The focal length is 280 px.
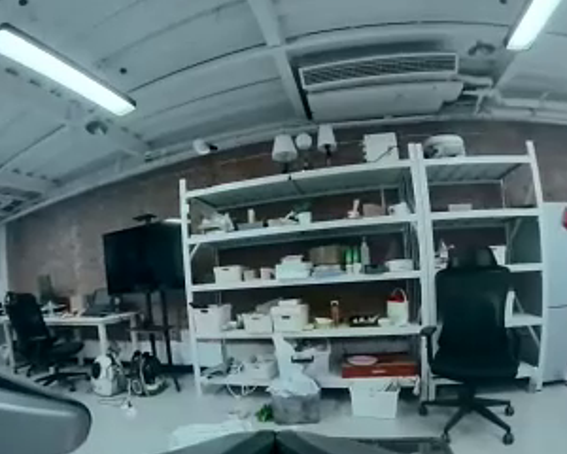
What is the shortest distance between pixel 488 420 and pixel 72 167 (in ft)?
18.03

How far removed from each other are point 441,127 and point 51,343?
16.338ft

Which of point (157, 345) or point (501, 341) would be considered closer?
point (501, 341)

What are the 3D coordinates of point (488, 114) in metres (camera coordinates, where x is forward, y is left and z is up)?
(2.517, -2.010, 1.204)

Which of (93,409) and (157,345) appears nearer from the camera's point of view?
(93,409)

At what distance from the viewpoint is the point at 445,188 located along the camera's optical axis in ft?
8.65

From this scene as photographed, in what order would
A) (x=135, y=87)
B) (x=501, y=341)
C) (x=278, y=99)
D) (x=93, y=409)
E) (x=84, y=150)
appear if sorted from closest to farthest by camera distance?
1. (x=501, y=341)
2. (x=93, y=409)
3. (x=135, y=87)
4. (x=278, y=99)
5. (x=84, y=150)

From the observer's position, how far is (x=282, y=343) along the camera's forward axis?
2.03m

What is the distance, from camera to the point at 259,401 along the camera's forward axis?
2.08 m

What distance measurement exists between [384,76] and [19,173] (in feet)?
15.85

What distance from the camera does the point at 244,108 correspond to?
3.12m

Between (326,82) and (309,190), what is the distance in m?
0.96

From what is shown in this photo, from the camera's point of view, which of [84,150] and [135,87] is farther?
[84,150]

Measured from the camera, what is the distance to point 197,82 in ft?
8.58

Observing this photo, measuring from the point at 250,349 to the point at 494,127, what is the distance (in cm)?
349.0

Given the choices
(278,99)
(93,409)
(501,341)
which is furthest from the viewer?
(278,99)

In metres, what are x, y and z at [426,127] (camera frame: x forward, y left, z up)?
(2.810, -1.451, 1.064)

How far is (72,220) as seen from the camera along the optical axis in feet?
12.49

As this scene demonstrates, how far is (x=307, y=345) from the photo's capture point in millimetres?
2206

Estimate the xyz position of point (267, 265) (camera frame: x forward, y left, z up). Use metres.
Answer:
(2.905, 0.164, -0.393)

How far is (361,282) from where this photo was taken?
2.66 meters

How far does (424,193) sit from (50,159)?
4472 mm

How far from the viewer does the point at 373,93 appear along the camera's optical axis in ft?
7.99
